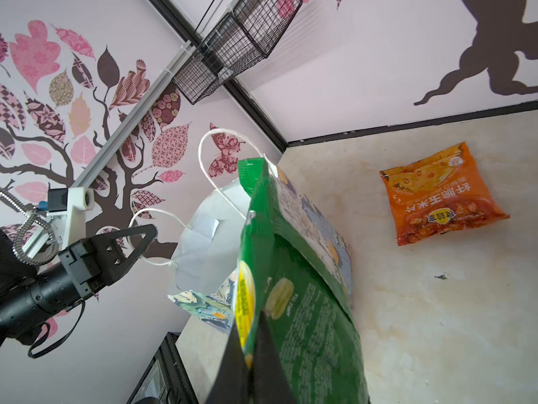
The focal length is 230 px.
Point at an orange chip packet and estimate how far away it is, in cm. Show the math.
Pixel: (441, 199)
Opposite edges: (432, 155), (453, 230)
Size in the image = √((453 - 432)² + (230 - 155)²) = 78 px
Physical size ≈ 13.1 cm
Distance from the camera = focal length · physical size / size in the image = 230 · 13.1 / 78 = 38.6 cm
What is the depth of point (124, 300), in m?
0.658
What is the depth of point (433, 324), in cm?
30.2
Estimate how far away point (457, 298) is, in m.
0.299
